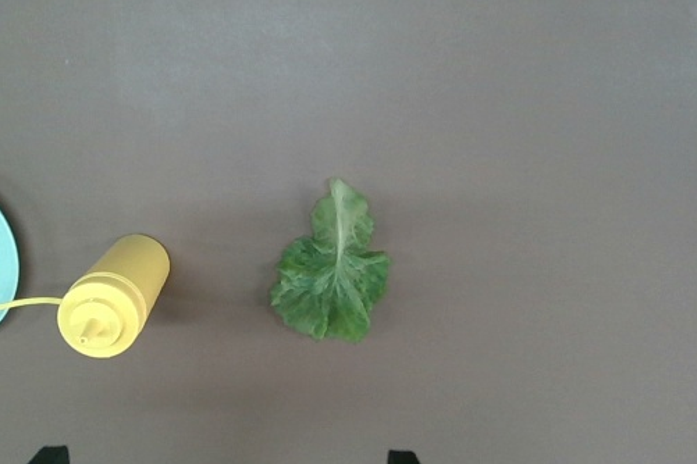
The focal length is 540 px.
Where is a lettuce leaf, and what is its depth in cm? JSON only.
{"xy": [331, 279], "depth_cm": 55.0}
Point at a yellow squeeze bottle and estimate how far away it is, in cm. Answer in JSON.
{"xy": [106, 307], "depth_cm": 39.4}
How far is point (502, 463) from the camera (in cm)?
63.3
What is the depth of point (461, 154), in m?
0.532
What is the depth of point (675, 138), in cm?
52.9
